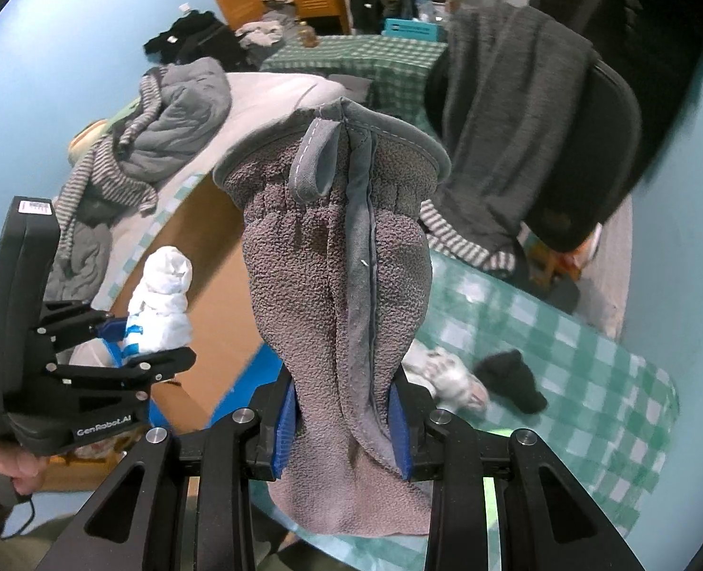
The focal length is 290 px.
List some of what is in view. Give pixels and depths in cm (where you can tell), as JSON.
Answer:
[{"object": "grey fleece glove", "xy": [340, 285], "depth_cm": 9.4}, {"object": "dark chair", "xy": [586, 138]}]

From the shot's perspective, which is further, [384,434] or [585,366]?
[585,366]

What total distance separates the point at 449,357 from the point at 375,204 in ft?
0.751

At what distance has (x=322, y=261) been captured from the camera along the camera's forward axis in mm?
96

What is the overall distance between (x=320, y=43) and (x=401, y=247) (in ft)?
6.724

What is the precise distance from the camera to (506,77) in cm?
35.8

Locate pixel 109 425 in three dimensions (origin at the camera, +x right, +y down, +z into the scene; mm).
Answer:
(-116, 68, 92)

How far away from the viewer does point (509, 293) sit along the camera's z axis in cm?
32.4

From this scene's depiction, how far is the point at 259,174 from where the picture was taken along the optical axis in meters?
0.095

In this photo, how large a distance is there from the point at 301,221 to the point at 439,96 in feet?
1.968

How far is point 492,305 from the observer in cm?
32.2

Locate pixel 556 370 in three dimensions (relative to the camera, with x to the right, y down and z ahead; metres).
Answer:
(0.247, 0.100, 0.277)

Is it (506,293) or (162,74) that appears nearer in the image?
(506,293)

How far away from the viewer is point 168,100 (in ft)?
2.722

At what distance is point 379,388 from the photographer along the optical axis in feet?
0.314

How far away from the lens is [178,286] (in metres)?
0.172

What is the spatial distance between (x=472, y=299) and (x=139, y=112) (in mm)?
1510

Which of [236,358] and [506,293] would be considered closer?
[506,293]
